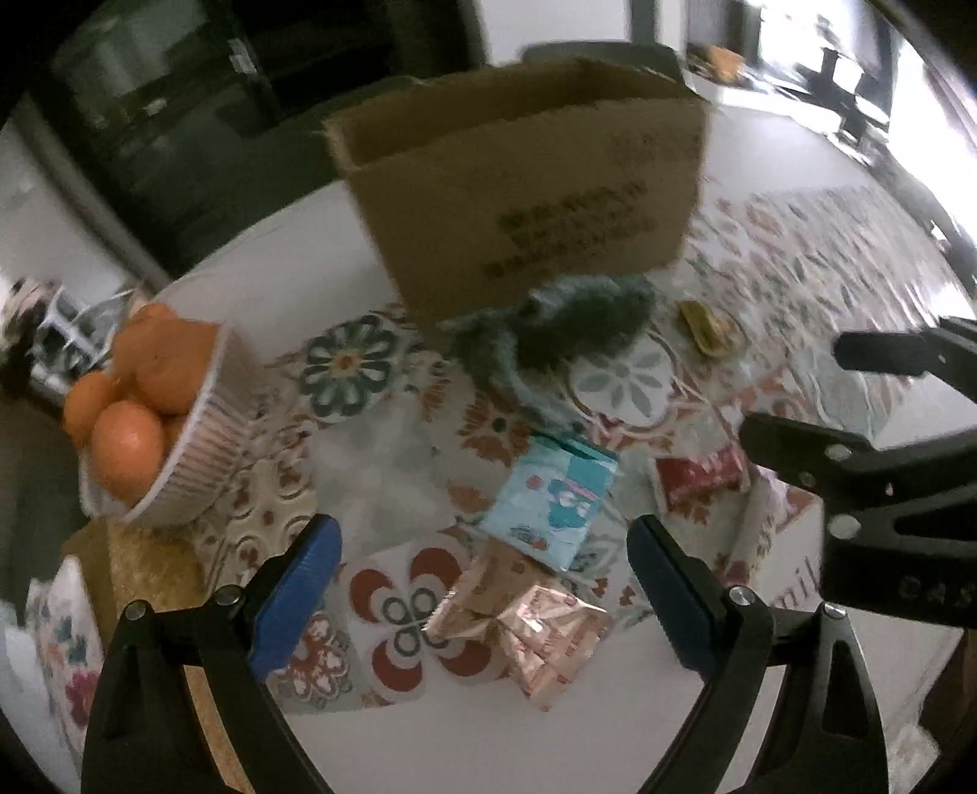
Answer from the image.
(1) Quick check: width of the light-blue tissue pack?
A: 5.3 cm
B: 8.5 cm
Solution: A: 5.3 cm
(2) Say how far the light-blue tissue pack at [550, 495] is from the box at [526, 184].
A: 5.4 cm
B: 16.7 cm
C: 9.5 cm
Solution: B: 16.7 cm
